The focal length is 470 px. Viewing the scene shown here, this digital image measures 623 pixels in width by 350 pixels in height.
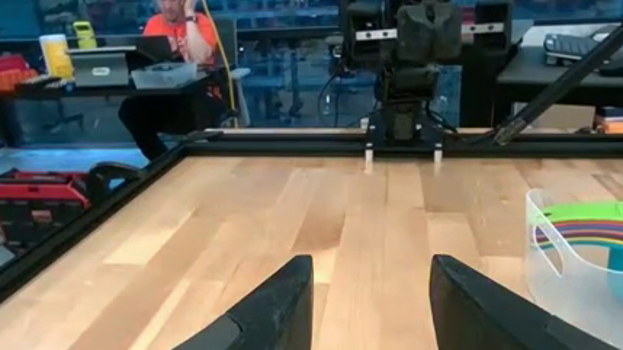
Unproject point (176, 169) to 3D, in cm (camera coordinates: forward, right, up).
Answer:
(74.1, -21.0, 0.9)

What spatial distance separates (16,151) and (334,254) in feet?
13.629

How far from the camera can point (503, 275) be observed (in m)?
0.419

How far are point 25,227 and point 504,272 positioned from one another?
2.328 m

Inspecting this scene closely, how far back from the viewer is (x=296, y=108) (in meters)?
3.662

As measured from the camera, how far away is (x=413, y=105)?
2.374 ft

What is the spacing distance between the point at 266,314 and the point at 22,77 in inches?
100.06

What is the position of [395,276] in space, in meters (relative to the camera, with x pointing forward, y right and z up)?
(0.427, 0.078, -0.093)

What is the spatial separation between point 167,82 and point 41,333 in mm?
1725

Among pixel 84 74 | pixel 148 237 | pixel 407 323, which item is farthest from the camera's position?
pixel 84 74

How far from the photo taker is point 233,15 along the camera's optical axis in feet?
11.480

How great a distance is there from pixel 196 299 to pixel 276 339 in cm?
36.7

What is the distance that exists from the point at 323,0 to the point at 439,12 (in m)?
3.076

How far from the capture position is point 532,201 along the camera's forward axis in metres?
0.384

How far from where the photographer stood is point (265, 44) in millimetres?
3540

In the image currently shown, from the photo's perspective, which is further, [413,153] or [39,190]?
[39,190]

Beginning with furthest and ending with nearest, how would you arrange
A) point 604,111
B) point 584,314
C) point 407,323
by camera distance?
point 604,111 > point 407,323 > point 584,314

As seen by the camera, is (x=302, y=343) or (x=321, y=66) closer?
(x=302, y=343)

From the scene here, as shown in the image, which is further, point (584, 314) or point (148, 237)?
point (148, 237)

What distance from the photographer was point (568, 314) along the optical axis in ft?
1.042

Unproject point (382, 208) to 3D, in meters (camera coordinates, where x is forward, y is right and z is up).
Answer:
(0.569, 0.087, -0.041)

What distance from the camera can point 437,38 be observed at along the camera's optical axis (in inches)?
19.89

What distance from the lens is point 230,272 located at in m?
0.451
